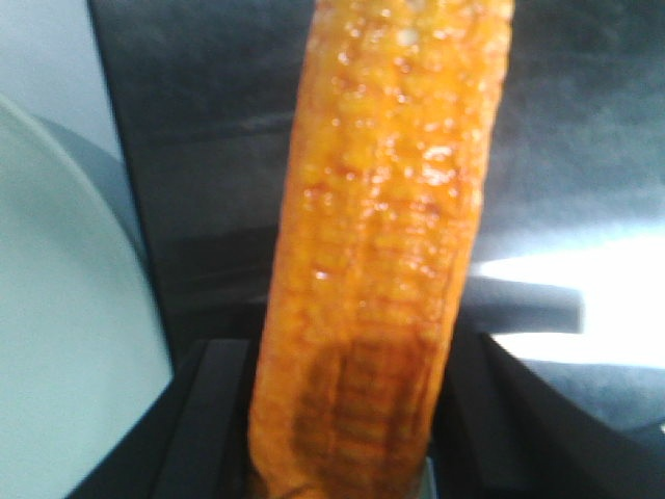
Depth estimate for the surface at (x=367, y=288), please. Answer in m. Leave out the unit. 0.087
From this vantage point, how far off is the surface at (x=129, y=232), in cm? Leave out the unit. 14.9
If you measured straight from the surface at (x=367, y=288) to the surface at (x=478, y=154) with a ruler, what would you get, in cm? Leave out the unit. 3.0
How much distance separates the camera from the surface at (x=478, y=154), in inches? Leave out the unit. 3.5
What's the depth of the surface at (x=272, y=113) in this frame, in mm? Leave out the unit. 126
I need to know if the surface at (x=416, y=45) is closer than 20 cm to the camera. yes
